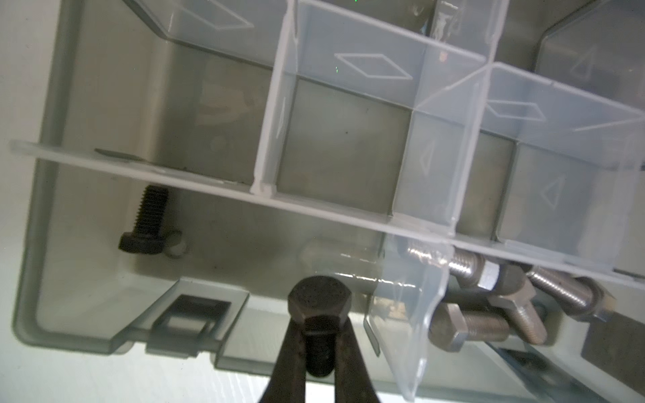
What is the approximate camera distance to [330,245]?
5.34 inches

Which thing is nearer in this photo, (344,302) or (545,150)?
(344,302)

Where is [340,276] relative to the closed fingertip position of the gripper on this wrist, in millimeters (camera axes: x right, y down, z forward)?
(12, -8, 43)

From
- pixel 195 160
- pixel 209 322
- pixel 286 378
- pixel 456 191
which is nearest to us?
pixel 286 378

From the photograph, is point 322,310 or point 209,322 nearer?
point 322,310

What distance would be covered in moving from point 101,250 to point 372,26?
0.147 metres

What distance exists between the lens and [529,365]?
12.9 centimetres

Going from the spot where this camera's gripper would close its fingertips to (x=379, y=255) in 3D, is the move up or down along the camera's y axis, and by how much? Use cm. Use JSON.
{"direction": "up", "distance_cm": 2.0}

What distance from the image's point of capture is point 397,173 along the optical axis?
13.6 cm

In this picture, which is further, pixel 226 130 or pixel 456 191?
pixel 226 130

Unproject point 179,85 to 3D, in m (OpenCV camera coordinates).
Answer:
(-0.076, -0.058, 0.120)

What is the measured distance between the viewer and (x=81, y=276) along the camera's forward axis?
98 mm

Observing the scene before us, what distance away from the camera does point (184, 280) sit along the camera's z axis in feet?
0.422

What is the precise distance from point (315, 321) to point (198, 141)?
0.348 feet

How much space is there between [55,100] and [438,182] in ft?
0.471

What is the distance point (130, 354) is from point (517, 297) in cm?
22.3

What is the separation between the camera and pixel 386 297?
0.398ft

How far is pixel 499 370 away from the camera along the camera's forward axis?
4.76 inches

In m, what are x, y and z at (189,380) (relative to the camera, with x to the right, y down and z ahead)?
(-0.080, 0.101, 0.135)

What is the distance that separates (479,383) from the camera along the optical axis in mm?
111

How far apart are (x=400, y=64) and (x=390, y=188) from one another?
0.064 m

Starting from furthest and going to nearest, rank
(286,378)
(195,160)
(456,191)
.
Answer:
(195,160), (456,191), (286,378)

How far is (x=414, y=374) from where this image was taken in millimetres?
86

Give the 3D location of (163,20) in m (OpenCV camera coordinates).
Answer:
(-0.075, -0.080, 0.106)

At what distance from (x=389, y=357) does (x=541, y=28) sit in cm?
19.7

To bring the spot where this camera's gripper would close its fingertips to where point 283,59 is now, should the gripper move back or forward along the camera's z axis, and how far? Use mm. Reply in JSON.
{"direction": "back", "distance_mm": 21}

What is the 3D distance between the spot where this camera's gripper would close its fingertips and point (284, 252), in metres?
0.051
